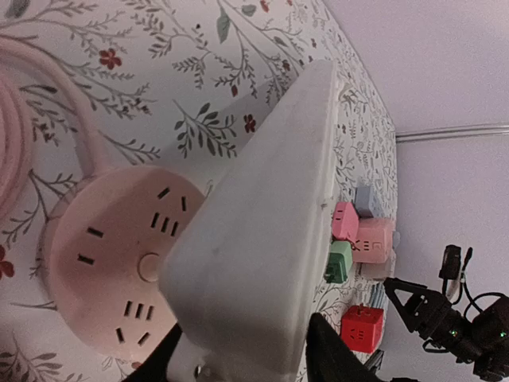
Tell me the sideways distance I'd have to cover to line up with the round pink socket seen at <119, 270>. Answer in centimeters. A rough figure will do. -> Left 6cm.
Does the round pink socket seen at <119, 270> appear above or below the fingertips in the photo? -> Above.
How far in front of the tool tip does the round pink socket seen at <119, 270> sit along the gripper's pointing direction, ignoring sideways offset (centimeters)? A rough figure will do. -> 2cm.
